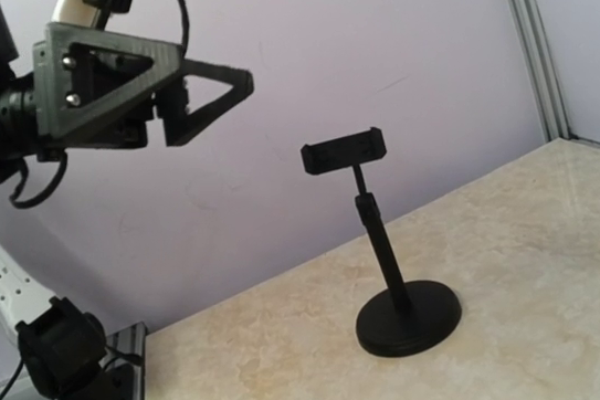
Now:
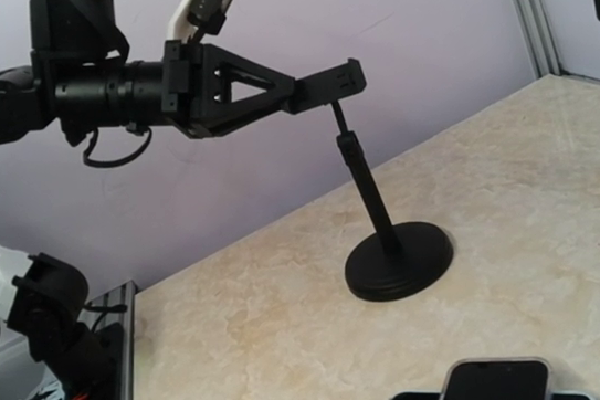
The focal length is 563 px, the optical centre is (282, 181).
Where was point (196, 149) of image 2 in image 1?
[213, 196]
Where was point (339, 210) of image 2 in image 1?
[351, 264]
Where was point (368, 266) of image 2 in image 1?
[379, 322]
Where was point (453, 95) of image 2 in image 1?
[465, 155]
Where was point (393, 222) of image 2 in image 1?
[405, 280]
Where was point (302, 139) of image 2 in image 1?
[317, 192]
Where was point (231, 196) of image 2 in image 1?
[245, 244]
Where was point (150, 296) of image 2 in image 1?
[161, 339]
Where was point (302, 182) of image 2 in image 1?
[314, 234]
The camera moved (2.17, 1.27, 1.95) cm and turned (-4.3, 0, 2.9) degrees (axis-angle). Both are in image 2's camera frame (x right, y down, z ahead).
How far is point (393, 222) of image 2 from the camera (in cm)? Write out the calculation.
In image 1: (405, 280)
Lens distortion: small
Without the rotation = (405, 280) rotated by (4.3, 0, -2.9) degrees = (408, 231)
Shift in x = 408 - 393 = 15 px
Pixels from centre = 408 - 282 = 126 px
Depth = (focal length * move right - pixels from centre * move ahead) / shift = (563 * 2.17 - 126 * 1.95) / 15 = (1221.71 - 245.7) / 15 = 976.01 / 15 = 65.1 cm
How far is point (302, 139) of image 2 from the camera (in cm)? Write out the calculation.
In image 1: (317, 192)
Lens distortion: small
Without the rotation = (317, 192) rotated by (4.3, 0, -2.9) degrees = (316, 148)
Shift in x = 316 - 302 = 14 px
Pixels from centre = 316 - 282 = 34 px
Depth = (focal length * move right - pixels from centre * move ahead) / shift = (563 * 2.17 - 34 * 1.95) / 14 = (1221.71 - 66.3) / 14 = 1155.41 / 14 = 82.5 cm
